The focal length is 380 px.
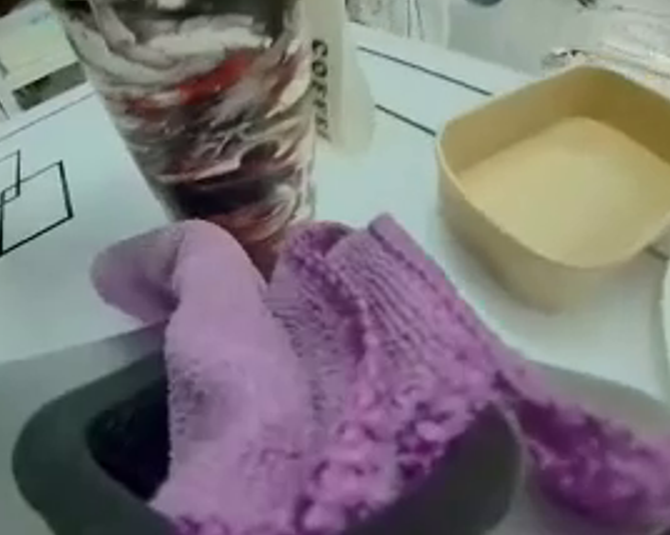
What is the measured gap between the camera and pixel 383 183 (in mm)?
260

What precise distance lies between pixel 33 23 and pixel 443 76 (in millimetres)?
1547

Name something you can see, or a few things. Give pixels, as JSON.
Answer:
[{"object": "bunched purple cloth", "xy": [341, 393]}, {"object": "drink container", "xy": [203, 93]}]

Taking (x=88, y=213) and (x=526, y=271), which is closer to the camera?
(x=526, y=271)

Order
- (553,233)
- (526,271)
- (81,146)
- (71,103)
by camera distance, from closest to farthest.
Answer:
(526,271)
(553,233)
(81,146)
(71,103)

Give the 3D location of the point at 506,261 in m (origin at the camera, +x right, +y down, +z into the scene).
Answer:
(0.085, 0.000, 0.193)

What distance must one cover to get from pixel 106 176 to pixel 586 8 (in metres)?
3.393

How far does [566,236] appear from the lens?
0.216m

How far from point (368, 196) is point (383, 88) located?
154 mm

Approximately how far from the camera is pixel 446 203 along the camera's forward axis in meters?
0.217

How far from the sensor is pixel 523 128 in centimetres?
25.5

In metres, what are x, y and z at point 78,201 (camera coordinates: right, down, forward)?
(-0.213, -0.043, 0.275)

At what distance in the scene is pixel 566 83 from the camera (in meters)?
0.244

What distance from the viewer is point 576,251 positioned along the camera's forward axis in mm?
209

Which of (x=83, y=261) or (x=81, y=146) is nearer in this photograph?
(x=83, y=261)

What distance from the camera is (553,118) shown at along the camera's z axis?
0.864 ft

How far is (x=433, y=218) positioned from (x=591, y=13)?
3.199 metres

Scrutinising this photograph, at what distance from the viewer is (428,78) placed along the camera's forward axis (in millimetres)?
345
